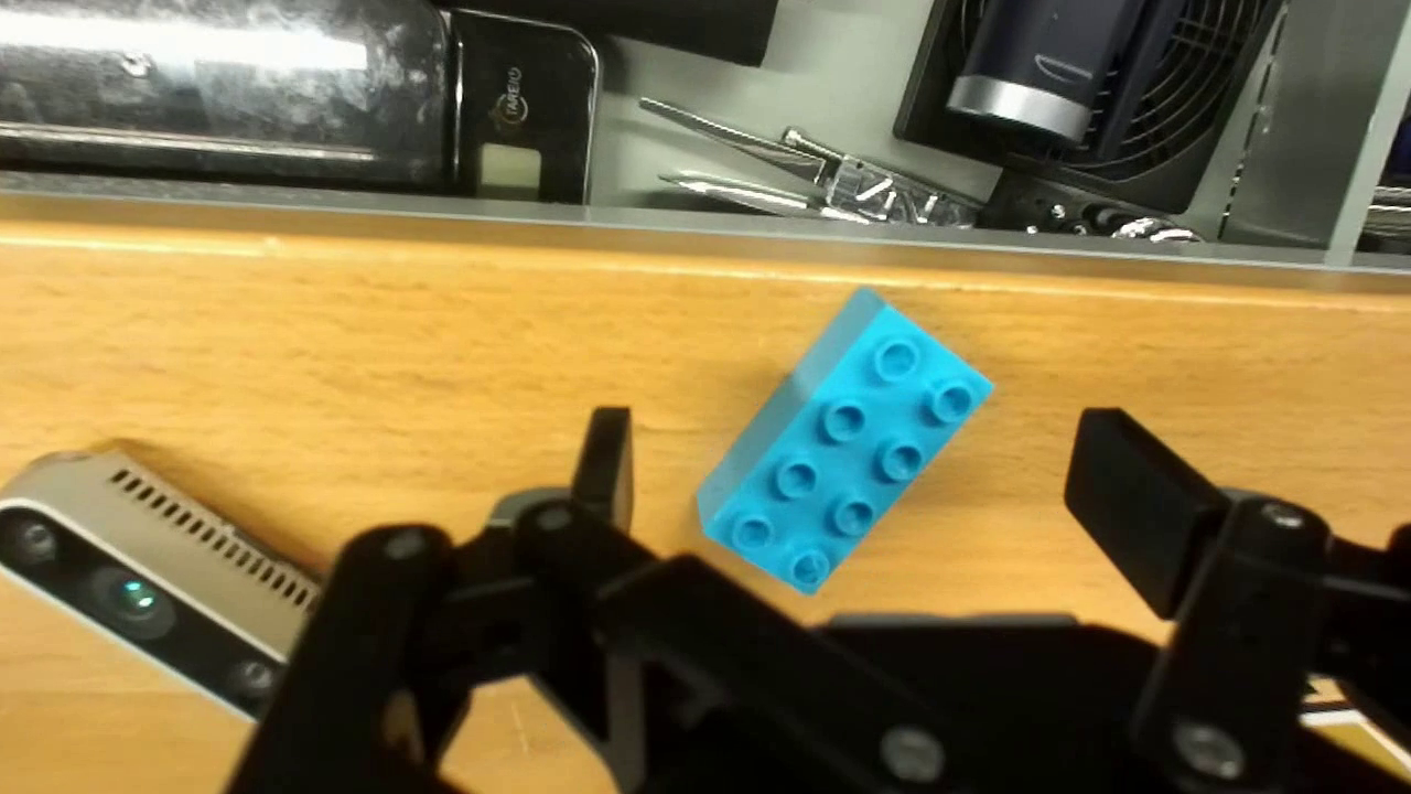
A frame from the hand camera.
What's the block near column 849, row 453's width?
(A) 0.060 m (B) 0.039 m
B
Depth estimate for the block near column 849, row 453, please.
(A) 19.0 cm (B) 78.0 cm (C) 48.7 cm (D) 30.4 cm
A
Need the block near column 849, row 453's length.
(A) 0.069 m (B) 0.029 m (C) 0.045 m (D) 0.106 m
A
